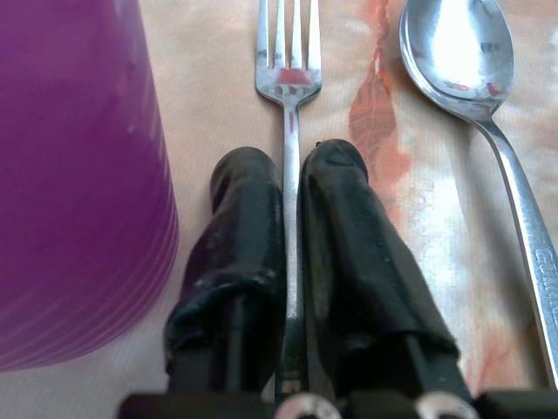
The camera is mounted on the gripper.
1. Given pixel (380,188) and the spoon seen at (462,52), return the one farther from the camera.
The spoon seen at (462,52)
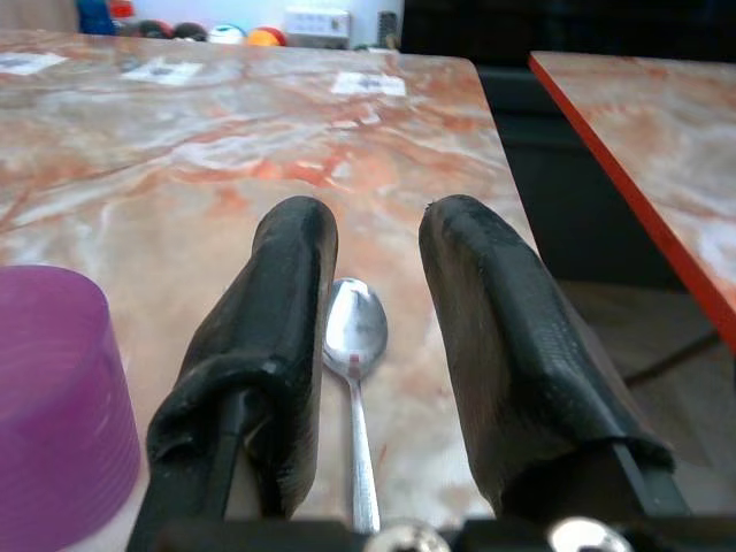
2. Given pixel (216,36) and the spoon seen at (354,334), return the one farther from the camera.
Pixel (216,36)
